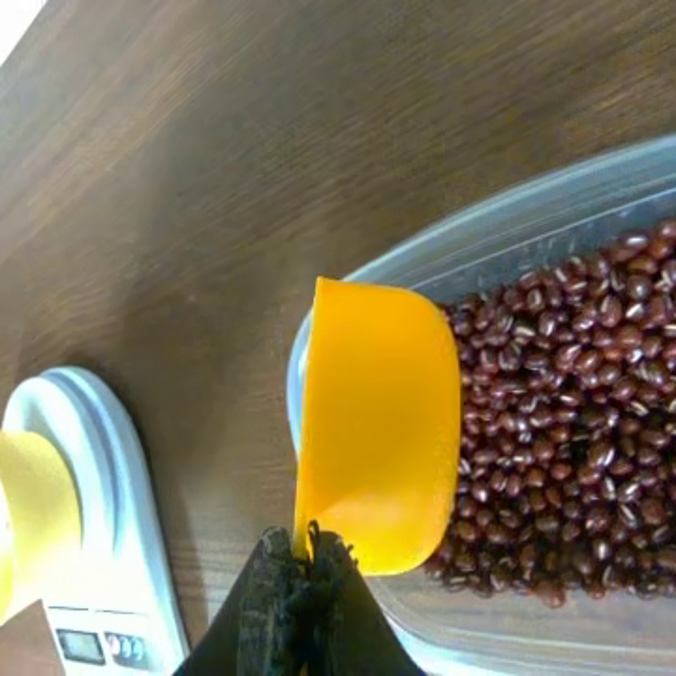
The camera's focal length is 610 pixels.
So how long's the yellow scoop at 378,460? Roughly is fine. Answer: 6 cm
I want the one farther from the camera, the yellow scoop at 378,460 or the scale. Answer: The scale
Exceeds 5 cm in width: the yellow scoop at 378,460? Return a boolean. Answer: False
